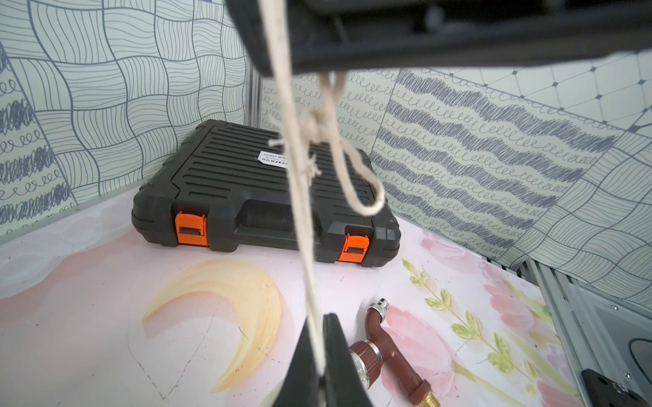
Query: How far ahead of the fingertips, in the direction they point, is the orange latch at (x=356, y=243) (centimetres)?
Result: 20.6 cm
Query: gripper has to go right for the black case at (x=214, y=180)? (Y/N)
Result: N
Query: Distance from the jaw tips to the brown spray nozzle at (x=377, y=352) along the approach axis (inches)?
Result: 3.5 in
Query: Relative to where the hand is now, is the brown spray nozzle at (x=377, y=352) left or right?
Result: right
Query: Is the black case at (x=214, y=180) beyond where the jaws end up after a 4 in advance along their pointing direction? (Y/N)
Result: Y
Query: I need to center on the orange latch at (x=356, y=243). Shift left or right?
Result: right
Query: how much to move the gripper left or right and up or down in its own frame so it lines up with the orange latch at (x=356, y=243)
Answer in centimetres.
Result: 5.1 cm to the right / 11.7 cm down
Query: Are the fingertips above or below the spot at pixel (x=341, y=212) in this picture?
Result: below
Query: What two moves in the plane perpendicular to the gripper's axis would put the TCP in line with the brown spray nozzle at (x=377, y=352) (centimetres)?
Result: 6.0 cm to the right / 16.5 cm down
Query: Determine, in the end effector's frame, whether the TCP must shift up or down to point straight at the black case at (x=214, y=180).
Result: down
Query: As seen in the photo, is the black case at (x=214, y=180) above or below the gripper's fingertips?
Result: above
